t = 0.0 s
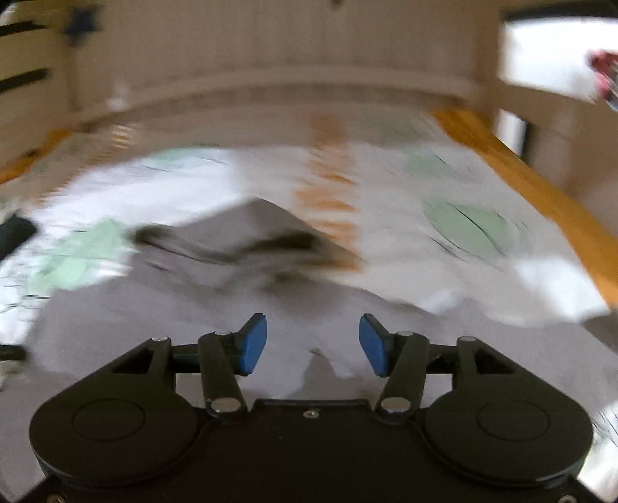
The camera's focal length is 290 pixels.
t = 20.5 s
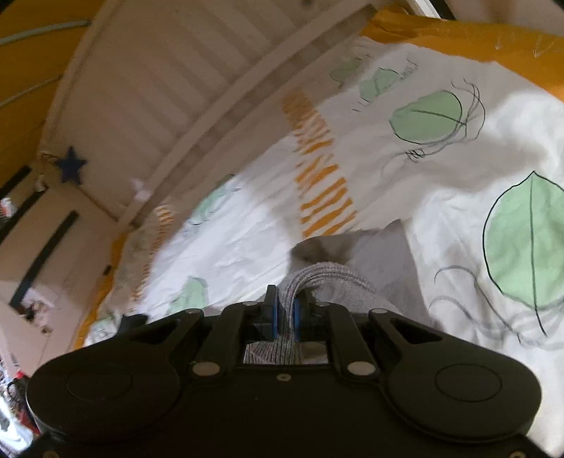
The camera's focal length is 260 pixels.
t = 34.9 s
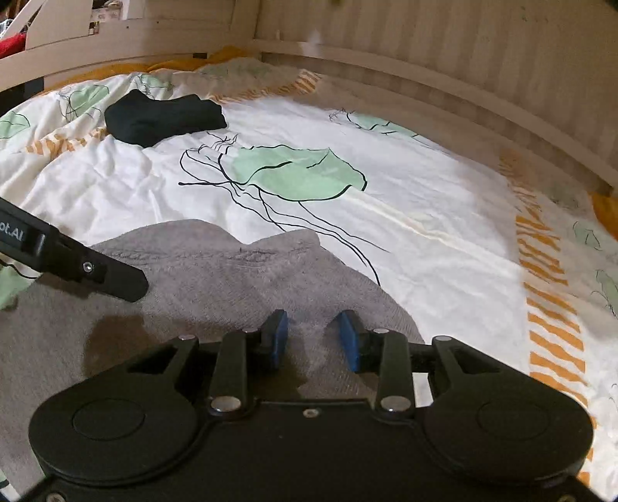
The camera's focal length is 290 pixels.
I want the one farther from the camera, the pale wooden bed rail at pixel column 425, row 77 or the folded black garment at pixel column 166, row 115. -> The pale wooden bed rail is more distant.
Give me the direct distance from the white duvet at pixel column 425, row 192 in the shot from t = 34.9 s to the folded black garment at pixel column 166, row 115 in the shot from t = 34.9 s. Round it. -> They're about 0.50 m apart.
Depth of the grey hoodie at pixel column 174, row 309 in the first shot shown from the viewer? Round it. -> Looks like 0.26 m.
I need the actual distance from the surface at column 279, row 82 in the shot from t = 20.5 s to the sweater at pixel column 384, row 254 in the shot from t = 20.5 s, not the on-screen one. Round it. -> The distance is about 0.94 m.
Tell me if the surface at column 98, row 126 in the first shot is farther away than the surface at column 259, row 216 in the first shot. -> Yes.
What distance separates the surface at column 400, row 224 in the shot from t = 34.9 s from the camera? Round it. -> 0.35 m.
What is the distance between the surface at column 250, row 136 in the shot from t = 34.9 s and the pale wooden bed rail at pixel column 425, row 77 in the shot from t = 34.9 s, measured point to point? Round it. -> It's about 0.79 m.
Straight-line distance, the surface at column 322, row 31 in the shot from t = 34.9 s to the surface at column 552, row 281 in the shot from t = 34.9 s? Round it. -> Just about 1.27 m.
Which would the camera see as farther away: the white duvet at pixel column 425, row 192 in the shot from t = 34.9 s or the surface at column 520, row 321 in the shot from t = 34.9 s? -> The white duvet at pixel column 425, row 192 in the shot from t = 34.9 s sits farther back.
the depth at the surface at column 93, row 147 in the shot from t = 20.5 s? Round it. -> Its depth is about 1.10 m.
